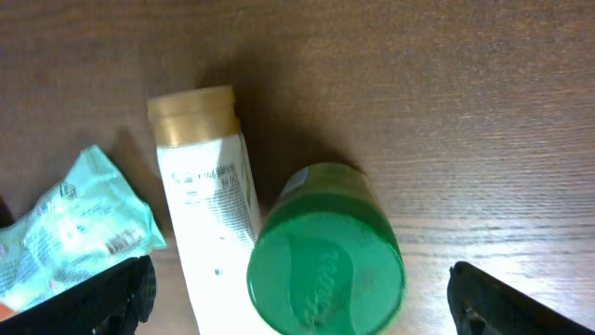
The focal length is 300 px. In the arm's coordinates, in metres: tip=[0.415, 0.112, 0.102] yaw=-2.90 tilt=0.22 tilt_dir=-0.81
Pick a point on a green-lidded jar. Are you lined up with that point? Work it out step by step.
Green-lidded jar: at (325, 246)
Spot straight below the gripper: (301, 239)
Gap right in the image ≈ 0.010 m
Gap up in the image ≈ -0.002 m
Image right, in the arm's axes = (cos(yaw), sin(yaw)) = (cos(-2.90), sin(-2.90)) = (-0.971, -0.239)
Image up, in the arm's axes = (-sin(yaw), cos(yaw)) = (0.239, -0.971)
Move = gap right · image right + gap up · image up = 0.010 · (-0.971, -0.239) + (-0.002) · (0.239, -0.971) = (-0.010, 0.000) m
Goal = tip + move = (0.415, 0.112) + (-0.010, 0.000) = (0.405, 0.112) m
Distance to move = √((-0.010)² + 0.000²) = 0.010 m
Lined up (within 0.02 m)? 0.010 < 0.02, so yes
